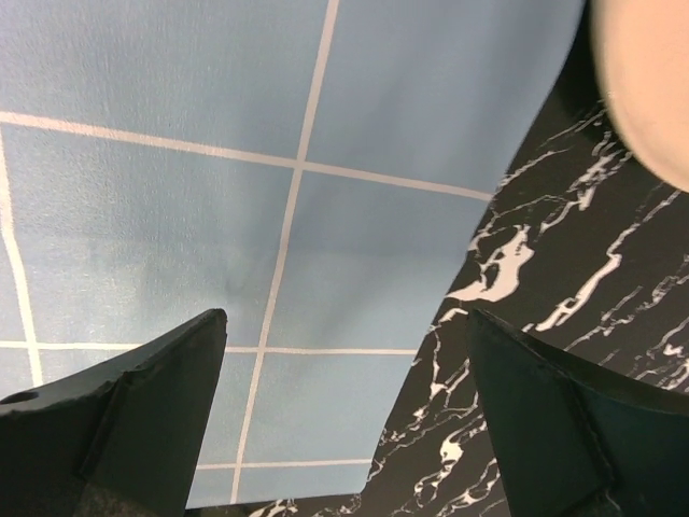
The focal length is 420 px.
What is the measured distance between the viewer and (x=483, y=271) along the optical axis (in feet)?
0.604

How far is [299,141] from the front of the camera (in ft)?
0.434

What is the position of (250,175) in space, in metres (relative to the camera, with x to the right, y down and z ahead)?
(-0.031, -0.028, 0.135)

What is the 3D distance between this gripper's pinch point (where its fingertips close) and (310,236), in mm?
32

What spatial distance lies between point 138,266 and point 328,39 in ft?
0.312

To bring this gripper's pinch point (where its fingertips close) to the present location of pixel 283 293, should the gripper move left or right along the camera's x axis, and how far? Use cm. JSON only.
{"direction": "left", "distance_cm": 2.4}

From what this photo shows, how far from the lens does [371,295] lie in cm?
17.6

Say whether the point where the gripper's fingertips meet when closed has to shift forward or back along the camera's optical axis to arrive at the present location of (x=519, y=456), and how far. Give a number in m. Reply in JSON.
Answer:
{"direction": "back", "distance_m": 0.045}

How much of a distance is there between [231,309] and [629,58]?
0.160 metres

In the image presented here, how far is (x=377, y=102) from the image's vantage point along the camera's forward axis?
5.17 inches

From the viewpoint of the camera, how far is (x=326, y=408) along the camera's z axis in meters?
0.212

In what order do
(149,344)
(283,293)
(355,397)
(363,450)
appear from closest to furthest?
(149,344) < (283,293) < (355,397) < (363,450)

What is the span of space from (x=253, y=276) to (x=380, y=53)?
87 millimetres

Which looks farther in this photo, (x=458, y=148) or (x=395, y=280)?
(x=395, y=280)

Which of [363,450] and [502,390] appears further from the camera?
[363,450]

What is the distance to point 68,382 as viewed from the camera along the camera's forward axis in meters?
0.084

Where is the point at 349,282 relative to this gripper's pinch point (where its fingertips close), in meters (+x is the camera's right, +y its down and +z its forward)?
(0.002, -0.012, 0.020)

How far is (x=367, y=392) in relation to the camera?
0.698 feet

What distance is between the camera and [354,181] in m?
0.145

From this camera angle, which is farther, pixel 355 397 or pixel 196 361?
pixel 355 397

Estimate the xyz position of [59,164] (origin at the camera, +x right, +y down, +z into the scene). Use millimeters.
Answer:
(-82, -28, 118)

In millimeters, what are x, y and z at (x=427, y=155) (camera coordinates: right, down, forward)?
(27, -37, 146)

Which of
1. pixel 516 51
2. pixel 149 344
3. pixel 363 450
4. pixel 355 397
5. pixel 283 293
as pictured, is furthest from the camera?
pixel 363 450

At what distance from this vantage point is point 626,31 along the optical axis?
0.126 meters

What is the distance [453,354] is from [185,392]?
13.9 cm

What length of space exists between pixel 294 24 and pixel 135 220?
7.6 centimetres

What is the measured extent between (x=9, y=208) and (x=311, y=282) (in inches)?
3.86
